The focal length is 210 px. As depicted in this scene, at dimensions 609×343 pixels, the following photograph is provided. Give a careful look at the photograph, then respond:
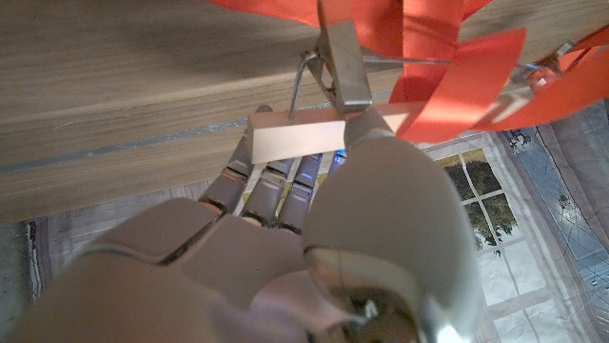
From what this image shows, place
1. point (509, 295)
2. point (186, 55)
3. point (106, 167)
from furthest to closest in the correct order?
point (509, 295)
point (106, 167)
point (186, 55)

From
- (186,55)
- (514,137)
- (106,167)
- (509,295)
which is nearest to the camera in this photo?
(186,55)

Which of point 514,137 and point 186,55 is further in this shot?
point 514,137

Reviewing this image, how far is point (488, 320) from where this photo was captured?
20.21 inches

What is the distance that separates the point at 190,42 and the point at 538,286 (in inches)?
33.36

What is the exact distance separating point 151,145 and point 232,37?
213 millimetres

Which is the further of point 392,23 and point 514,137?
point 514,137

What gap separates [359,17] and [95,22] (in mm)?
184

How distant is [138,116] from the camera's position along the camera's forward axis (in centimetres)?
22.9

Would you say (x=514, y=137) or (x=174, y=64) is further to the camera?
(x=514, y=137)

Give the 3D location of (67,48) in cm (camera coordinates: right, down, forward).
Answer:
(-16.3, -8.2, 14.3)

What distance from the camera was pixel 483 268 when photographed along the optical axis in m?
0.54

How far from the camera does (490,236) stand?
1.821 ft

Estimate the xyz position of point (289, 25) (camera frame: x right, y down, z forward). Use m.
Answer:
(-0.015, -0.114, 0.169)

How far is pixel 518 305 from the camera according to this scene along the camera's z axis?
52.5 centimetres

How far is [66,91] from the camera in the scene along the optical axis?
0.578ft

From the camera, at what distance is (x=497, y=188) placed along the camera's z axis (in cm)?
59.3

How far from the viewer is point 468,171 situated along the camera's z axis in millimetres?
599

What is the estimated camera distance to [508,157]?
2.057 feet

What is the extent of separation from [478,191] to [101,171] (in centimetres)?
83.6

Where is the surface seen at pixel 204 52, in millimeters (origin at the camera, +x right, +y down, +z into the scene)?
(-86, -96, 173)

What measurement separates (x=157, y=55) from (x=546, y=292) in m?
0.89

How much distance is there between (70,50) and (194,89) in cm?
8.2
